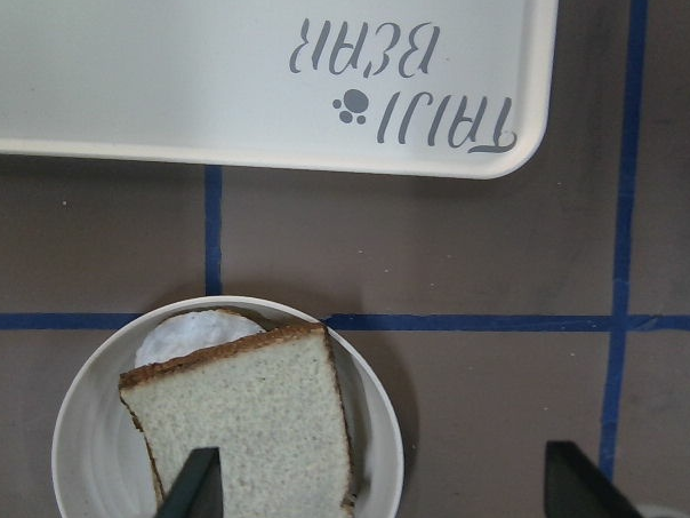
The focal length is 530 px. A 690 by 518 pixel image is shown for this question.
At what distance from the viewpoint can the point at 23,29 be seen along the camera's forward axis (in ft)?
0.978

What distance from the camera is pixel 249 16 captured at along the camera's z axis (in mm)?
300

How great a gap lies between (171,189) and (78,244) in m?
0.064

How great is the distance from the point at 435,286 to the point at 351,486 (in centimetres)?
12.4

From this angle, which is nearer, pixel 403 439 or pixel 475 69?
pixel 475 69

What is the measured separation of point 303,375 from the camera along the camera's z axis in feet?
0.915

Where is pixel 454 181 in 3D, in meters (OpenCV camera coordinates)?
(0.064, -0.046, 0.314)

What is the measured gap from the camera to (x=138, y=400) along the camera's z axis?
10.45 inches

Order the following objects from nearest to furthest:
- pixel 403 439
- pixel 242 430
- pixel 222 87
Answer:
pixel 242 430 < pixel 222 87 < pixel 403 439

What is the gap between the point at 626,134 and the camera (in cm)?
31.4

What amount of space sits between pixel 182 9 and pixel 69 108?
85 mm

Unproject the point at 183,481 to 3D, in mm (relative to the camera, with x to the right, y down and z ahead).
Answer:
(-38, 52, 124)

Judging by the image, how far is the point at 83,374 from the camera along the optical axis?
0.955 ft

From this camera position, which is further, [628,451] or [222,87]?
[628,451]

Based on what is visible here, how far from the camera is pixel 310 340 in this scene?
27.5 centimetres

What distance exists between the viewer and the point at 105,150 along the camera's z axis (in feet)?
0.988

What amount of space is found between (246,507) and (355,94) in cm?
24.1

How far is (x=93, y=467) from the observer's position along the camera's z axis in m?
0.311

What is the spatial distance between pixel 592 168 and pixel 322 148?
15.9cm

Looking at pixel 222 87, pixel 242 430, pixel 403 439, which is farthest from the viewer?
pixel 403 439

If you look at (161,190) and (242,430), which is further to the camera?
(161,190)

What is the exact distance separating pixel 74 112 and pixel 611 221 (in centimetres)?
32.0

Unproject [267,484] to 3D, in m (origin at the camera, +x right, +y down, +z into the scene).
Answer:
(-0.043, 0.125, 0.294)
